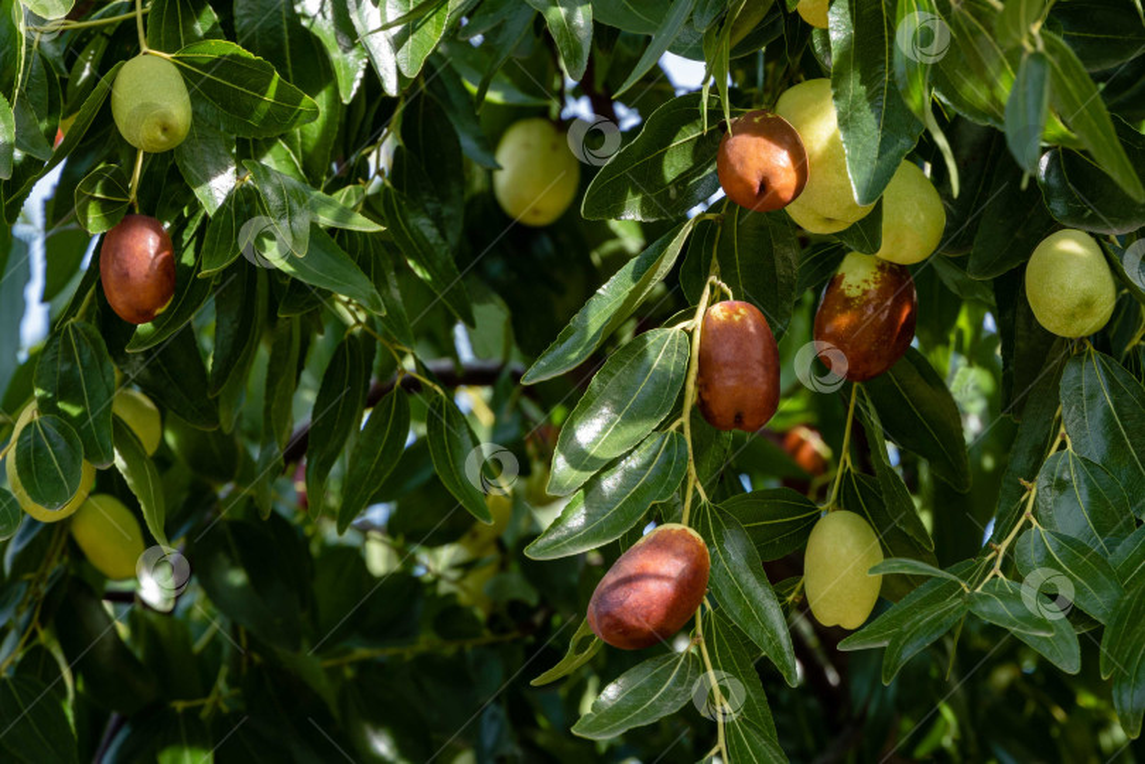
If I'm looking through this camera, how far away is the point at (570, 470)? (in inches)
19.0 in
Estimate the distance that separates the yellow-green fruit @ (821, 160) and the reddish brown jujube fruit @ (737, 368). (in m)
0.059 m
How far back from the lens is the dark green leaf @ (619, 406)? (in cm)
49.8 cm
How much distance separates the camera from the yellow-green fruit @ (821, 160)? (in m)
0.510 m
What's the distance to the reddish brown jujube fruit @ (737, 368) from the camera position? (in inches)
19.2 in
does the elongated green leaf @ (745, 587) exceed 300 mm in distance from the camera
yep
